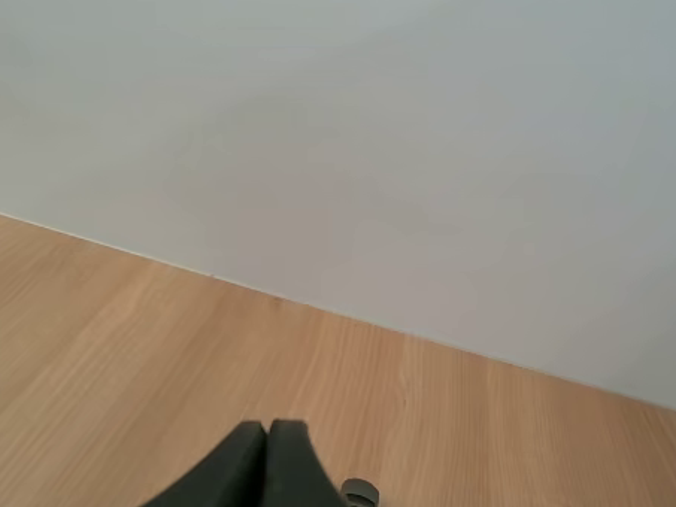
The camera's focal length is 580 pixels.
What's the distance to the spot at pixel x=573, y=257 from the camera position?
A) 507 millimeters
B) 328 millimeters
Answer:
A
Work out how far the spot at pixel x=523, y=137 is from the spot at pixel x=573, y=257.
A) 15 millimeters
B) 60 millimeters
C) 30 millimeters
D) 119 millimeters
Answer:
D
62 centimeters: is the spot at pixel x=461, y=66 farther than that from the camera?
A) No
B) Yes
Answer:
A
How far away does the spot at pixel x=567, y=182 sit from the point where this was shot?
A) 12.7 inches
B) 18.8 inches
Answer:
B
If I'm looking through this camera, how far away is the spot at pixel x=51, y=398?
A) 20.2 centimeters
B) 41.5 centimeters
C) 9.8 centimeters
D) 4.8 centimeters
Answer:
B
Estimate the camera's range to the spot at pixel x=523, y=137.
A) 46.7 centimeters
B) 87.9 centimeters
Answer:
A
